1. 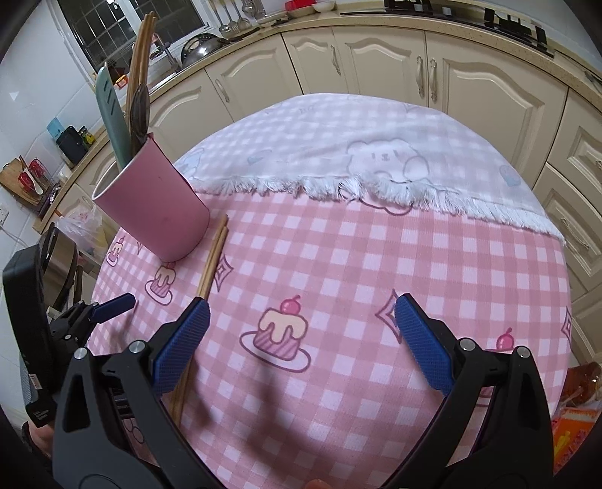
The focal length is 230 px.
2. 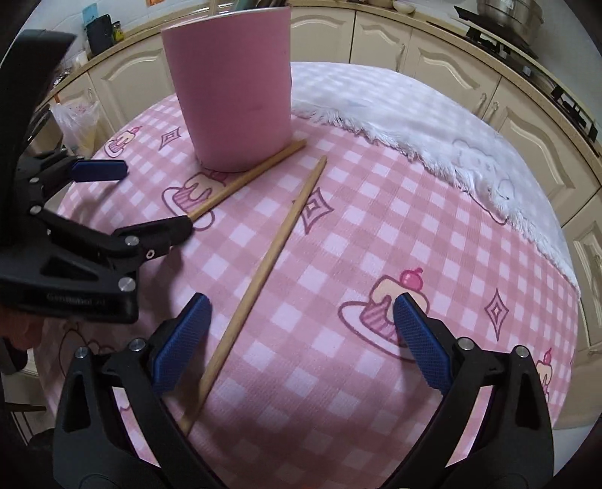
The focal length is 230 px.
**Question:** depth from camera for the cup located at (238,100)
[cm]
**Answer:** It's about 11.3cm away.

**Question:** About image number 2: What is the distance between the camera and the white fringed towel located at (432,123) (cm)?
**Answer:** I'd estimate 20.2cm.

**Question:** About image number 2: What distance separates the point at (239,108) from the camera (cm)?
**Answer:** Maybe 11.8cm.

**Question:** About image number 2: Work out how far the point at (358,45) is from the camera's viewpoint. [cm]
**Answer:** It's roughly 86.5cm from the lens.

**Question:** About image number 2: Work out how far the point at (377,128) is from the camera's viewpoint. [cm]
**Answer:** Roughly 18.4cm from the viewpoint.

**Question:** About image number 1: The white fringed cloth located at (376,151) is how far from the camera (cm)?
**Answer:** Roughly 21.1cm.

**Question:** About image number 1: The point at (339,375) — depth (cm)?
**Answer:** Somewhere near 12.2cm.

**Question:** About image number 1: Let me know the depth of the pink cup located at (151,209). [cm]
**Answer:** Roughly 17.0cm.

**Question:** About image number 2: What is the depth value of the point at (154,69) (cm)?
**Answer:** Its depth is about 67.5cm.

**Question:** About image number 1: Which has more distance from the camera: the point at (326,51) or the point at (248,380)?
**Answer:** The point at (326,51) is further.

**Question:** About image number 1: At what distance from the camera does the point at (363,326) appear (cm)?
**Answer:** It's 13.6cm away.

